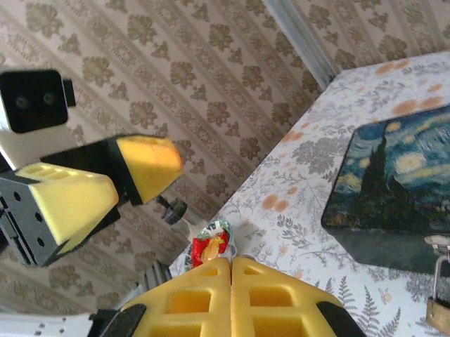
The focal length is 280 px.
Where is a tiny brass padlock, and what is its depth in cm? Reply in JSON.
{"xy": [438, 308], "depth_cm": 24.8}
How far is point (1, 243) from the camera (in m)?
0.257
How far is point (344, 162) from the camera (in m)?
0.373
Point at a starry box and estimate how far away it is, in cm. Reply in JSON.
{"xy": [388, 203], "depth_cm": 28.4}
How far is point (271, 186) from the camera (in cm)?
61.5
